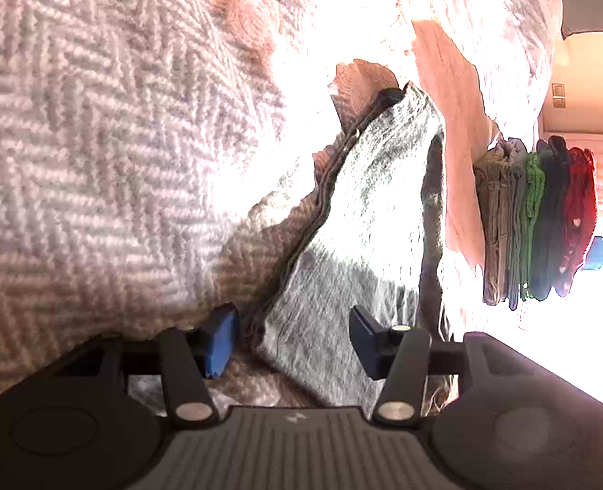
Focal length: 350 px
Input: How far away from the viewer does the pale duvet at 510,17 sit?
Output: 830 mm
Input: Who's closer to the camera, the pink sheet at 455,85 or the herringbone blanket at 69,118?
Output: The herringbone blanket
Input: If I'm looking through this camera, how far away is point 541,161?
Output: 499 mm
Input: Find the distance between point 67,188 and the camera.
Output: 82 mm
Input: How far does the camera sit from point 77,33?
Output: 73 mm
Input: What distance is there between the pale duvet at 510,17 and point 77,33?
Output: 1303 mm
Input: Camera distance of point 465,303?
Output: 488 mm
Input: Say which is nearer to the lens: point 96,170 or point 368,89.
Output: Point 96,170
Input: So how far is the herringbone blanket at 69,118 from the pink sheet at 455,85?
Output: 500 mm
